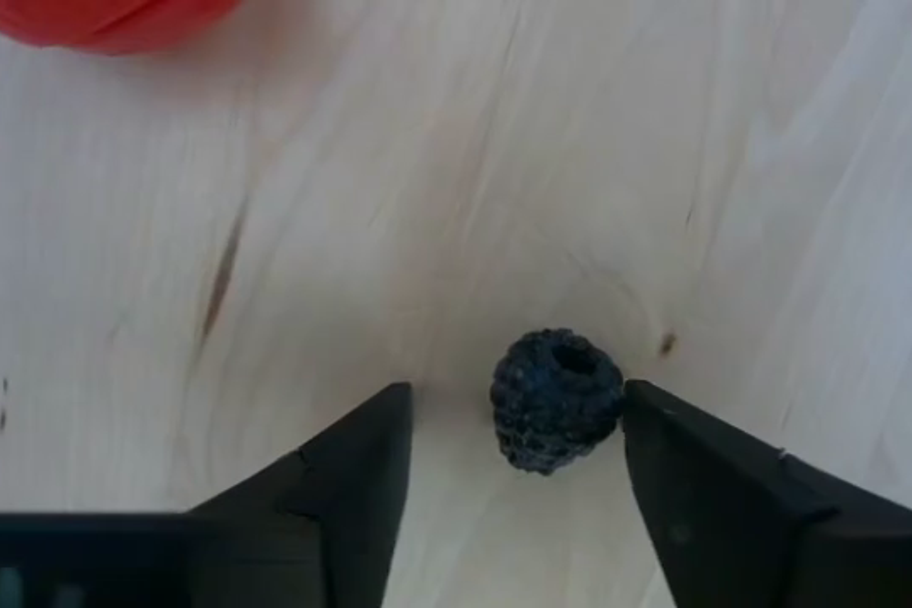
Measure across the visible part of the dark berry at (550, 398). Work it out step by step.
True span ≈ 2.6 cm
Endpoints: (501, 448), (600, 349)
Apparent span = √((600 - 501)² + (448 - 349)²) = 140 px
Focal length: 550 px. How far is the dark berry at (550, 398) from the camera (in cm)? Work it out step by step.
Depth = focal length × true span / apparent span = 550 × 2.6 / 140 = 10.2 cm
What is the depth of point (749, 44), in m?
0.105
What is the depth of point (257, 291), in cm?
10.9
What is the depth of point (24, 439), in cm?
11.2
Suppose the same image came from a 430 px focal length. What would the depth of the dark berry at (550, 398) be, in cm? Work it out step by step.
Depth = focal length × true span / apparent span = 430 × 2.6 / 140 = 8.0 cm
